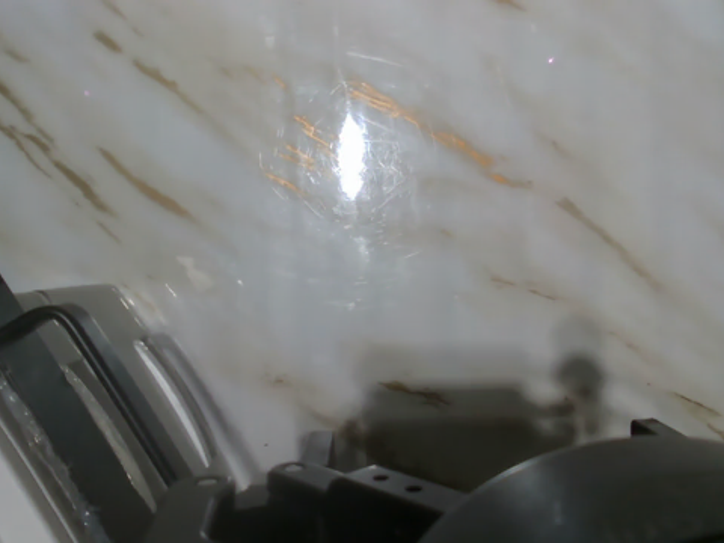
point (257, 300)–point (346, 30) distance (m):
0.177
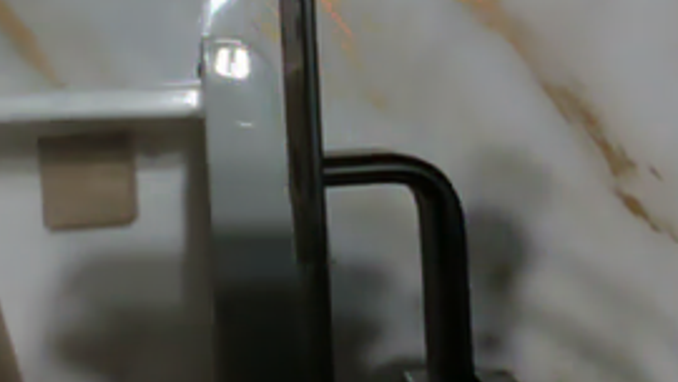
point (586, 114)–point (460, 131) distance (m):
0.042
